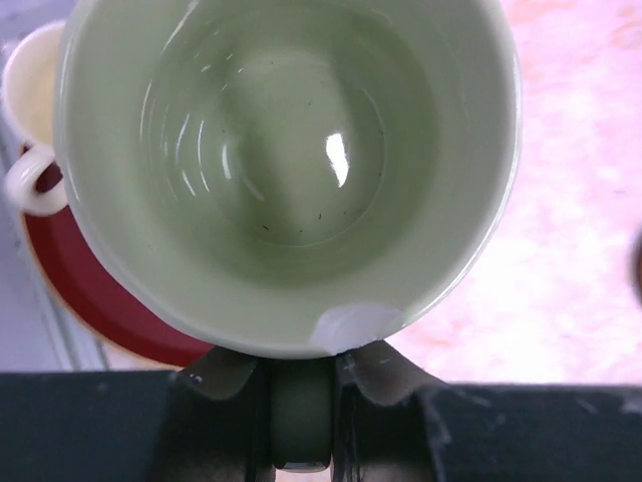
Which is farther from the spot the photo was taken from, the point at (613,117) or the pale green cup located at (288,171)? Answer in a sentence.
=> The point at (613,117) sits farther back.
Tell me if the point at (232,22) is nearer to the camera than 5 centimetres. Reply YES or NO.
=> NO
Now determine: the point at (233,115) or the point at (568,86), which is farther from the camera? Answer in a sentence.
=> The point at (568,86) sits farther back.
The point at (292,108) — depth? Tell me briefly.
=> Roughly 14.5 centimetres.
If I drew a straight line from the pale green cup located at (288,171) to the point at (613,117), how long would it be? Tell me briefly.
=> approx 37.3 centimetres
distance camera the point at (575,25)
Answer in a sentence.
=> It's 39.5 centimetres away.
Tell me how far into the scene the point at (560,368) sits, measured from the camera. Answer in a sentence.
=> That's 36.9 centimetres.
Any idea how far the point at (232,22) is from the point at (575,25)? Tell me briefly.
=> roughly 39.8 centimetres
